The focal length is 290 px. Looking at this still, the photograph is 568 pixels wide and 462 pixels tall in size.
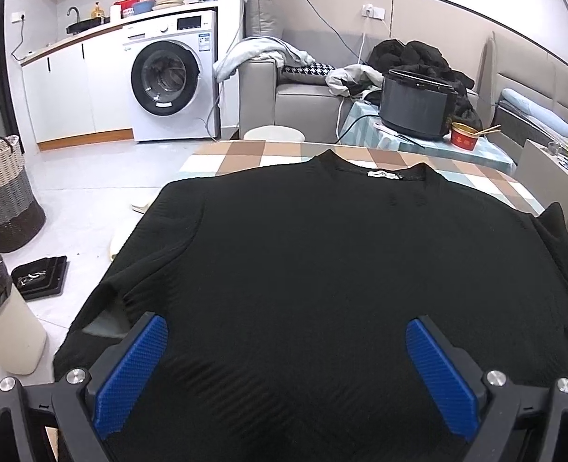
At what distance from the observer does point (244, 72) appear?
1.461 m

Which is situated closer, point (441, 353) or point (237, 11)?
point (441, 353)

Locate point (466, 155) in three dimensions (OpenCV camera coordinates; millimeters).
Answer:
(697, -290, 924)

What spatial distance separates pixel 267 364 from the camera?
20.4 centimetres

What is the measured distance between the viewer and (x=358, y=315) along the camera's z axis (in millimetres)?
250

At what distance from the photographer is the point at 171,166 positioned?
5.568 ft

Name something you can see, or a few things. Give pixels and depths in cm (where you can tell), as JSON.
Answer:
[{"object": "black textured sweater", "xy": [339, 266], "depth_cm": 29.8}, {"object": "woven basket", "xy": [0, 192]}, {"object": "washing machine", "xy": [168, 80], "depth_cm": 171.9}, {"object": "checked table", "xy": [247, 155], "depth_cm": 55.8}, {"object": "cooker pot", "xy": [419, 103], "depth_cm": 89.9}]

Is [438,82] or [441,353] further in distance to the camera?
[438,82]

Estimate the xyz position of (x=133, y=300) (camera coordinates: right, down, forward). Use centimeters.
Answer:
(-13.2, 6.0, 22.6)

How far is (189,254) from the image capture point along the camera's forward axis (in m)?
0.298

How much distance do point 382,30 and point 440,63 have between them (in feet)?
2.343

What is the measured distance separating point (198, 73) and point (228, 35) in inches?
12.75

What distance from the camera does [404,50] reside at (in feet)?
5.791

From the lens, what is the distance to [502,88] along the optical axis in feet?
6.547

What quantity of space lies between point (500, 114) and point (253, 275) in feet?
9.502

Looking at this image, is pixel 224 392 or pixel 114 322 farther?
pixel 114 322

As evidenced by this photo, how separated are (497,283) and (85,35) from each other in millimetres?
2759

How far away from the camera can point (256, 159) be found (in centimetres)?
54.2
